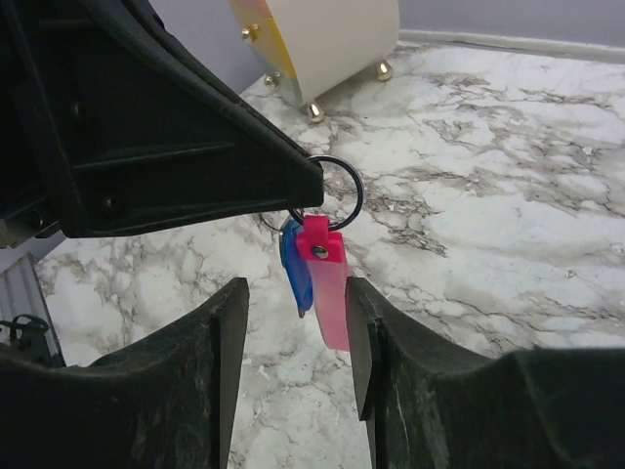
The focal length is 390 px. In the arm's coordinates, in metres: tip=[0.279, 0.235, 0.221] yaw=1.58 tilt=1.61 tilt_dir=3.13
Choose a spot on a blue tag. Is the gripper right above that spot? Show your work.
Blue tag: pixel (298, 274)
Going straight down, the gripper lands at: (397, 428)
Offset right in the image ≈ -0.001 m
Offset up in the image ≈ 0.008 m
Image right, in the arm's axes = (cos(yaw), sin(yaw)) = (cos(1.58), sin(1.58)) = (-0.009, 1.000)
Image up, in the arm's axes = (-sin(yaw), cos(yaw)) = (-1.000, -0.009)
Move = offset right × image right + offset up × image up = -0.001 × (-0.009, 1.000) + 0.008 × (-1.000, -0.009) = (-0.008, -0.001) m
New position = tip + move = (0.279, 0.235) + (-0.008, -0.001) = (0.271, 0.234) m
Length of the move = √((-0.008)² + (-0.001)²) = 0.008 m
Lined up (within 0.02 m)? 0.008 < 0.02, so yes
